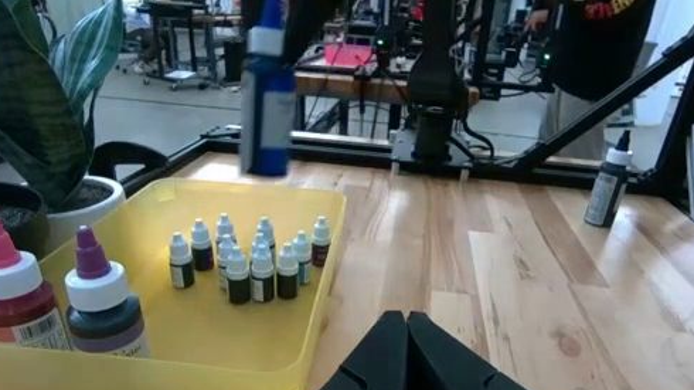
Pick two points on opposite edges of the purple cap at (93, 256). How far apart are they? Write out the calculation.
Physical span ≈ 2.1 cm
Edges: (93, 236), (93, 278)
Span in pixels = 278 - 236 = 42 px
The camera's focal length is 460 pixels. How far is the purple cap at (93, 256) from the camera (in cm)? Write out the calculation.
Depth = focal length · physical span / span in pixels = 460 · 2.1 / 42 = 23.0 cm
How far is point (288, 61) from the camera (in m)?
0.294
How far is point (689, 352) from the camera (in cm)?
36.4
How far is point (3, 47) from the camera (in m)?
0.317
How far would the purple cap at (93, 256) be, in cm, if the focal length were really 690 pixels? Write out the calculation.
Depth = focal length · physical span / span in pixels = 690 · 2.1 / 42 = 34.5 cm
